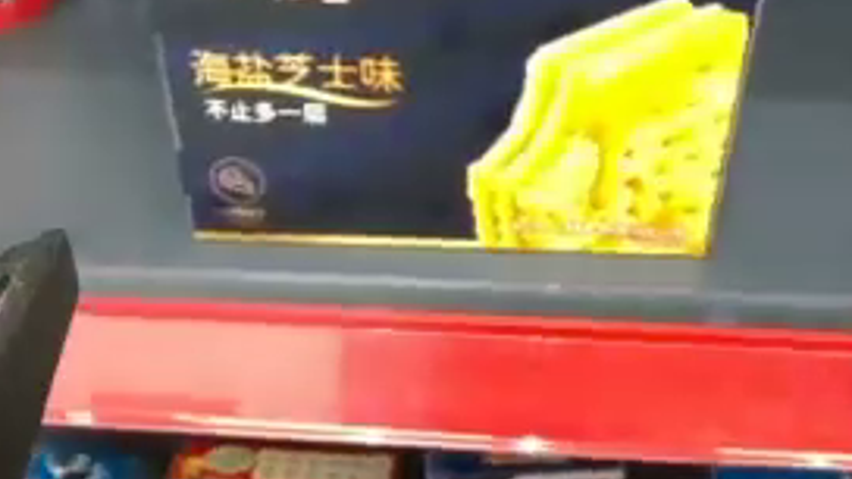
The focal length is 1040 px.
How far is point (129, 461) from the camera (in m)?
0.689
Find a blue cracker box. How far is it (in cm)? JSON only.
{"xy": [458, 36], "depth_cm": 27.1}
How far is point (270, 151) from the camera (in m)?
0.302
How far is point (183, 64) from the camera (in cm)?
28.7
